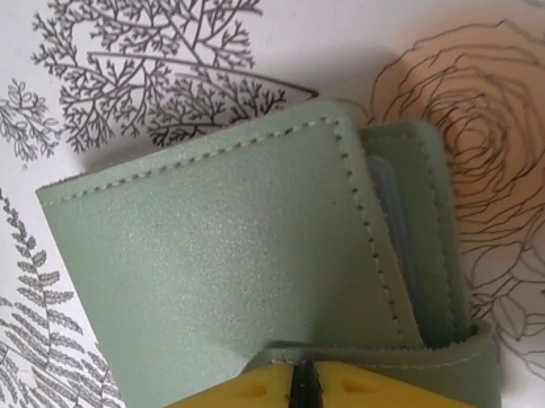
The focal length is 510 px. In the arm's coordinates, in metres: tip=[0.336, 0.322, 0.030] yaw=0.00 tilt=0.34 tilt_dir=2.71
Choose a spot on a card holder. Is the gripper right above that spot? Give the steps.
Card holder: at (217, 255)
Going straight down, the gripper lands at: (330, 330)
Gap right in the picture ~ -0.017 m
Gap up in the picture ~ 0.023 m
Picture right, in the arm's axes = (cos(yaw), sin(yaw)) = (cos(0.00), sin(0.00)) = (1.000, 0.000)
Picture up, in the arm's axes = (-sin(yaw), cos(yaw)) = (0.000, 1.000)
Move = gap right * picture right + gap up * picture up = -0.017 * (1.000, 0.000) + 0.023 * (0.000, 1.000) = (-0.017, 0.023) m
New position = tip + move = (0.336, 0.322) + (-0.017, 0.023) = (0.319, 0.345) m
Length of the move = sqrt((-0.017)**2 + 0.023**2) = 0.029 m
Lined up (within 0.02 m)? 0.029 >= 0.02, so no
